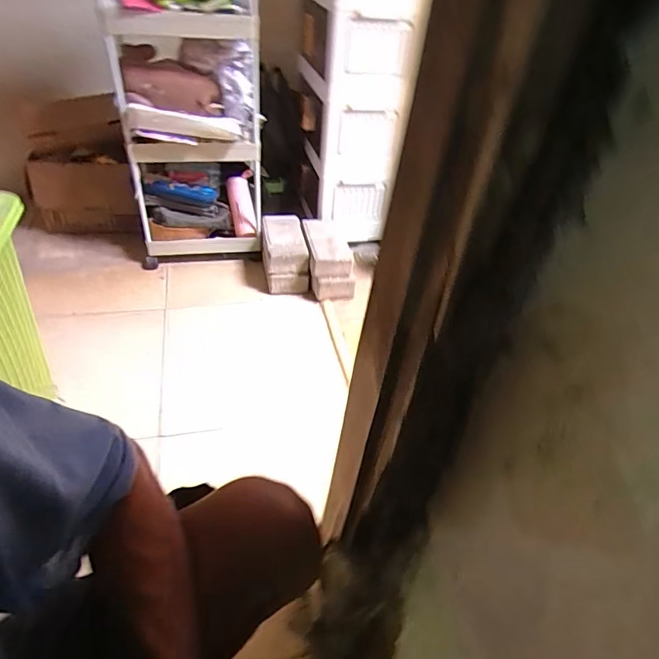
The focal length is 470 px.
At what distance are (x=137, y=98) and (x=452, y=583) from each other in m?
1.188

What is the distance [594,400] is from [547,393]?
0.031 metres

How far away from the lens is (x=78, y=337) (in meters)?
1.094

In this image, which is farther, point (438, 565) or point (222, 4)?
point (222, 4)

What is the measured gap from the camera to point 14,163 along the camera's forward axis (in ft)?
4.298

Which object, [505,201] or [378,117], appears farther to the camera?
[378,117]

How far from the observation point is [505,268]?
0.253 meters

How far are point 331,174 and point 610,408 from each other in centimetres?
114.6

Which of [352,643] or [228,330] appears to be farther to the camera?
[228,330]

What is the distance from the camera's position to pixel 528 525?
0.881 feet

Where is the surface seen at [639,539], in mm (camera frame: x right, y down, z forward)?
(131, 89, 197)

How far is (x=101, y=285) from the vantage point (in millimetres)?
1284

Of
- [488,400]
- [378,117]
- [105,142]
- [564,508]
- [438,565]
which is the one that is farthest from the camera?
[105,142]

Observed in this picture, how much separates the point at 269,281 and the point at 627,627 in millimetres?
1123

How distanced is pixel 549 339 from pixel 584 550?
0.104 metres

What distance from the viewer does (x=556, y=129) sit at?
7.41 inches

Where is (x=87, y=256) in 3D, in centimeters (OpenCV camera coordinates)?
(-71.6, -21.7, 138.1)

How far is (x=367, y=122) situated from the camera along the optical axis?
1193mm

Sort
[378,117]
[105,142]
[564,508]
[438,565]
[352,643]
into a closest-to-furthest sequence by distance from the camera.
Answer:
[564,508] < [438,565] < [352,643] < [378,117] < [105,142]

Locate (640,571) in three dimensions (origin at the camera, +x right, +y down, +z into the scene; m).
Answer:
(0.132, 0.102, 0.197)

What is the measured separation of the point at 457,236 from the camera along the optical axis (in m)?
0.226

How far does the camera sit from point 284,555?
0.407 metres

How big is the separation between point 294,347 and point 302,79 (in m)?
0.820
